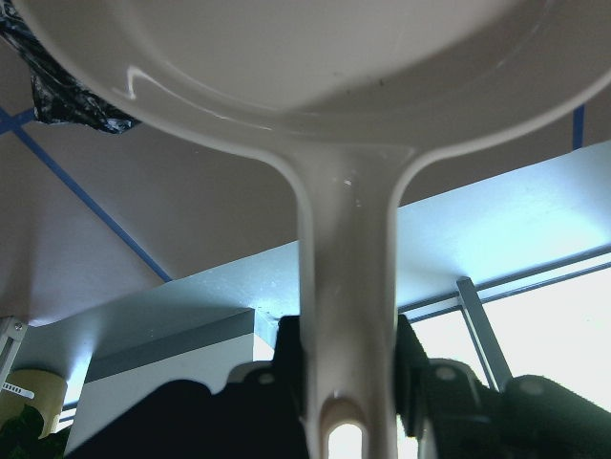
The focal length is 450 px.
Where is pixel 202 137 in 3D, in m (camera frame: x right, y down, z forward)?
(-0.036, -0.029, 0.144)

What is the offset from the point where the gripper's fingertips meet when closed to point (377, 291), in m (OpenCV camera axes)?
(0.008, -0.019, -0.021)

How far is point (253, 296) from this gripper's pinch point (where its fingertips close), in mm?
1532

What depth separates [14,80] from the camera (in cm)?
35.4

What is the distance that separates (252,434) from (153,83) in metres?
0.138

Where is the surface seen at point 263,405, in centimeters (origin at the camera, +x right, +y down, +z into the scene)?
(-1.0, 3.7, 9.2)

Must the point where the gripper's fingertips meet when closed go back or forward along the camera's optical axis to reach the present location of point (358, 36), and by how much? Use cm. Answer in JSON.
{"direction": "forward", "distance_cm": 3.1}

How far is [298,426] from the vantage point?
0.269 ft

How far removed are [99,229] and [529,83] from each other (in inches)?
17.09

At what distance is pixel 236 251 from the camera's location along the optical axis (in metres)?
0.507

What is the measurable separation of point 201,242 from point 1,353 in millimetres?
292

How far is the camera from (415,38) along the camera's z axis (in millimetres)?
191

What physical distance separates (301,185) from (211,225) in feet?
1.150

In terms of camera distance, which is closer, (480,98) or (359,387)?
(359,387)

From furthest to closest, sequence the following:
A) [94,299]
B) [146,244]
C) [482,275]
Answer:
[482,275] → [94,299] → [146,244]

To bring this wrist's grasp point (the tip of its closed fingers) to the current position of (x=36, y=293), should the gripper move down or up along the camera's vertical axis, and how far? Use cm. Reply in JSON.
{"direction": "down", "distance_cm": 3.9}

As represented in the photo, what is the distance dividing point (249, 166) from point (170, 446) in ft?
1.159

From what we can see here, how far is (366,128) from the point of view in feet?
0.578

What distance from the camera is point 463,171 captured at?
0.444 m

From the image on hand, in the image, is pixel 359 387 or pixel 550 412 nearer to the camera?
pixel 550 412

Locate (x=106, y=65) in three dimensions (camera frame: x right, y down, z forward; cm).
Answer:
(-7.2, -5.7, 15.5)

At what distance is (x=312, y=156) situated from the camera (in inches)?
5.75

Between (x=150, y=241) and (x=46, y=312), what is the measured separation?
0.639 feet

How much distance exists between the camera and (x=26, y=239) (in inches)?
18.63

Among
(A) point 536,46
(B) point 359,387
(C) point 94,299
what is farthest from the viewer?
(C) point 94,299

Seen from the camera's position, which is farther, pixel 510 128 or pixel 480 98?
pixel 480 98

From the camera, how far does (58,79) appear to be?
0.253 m
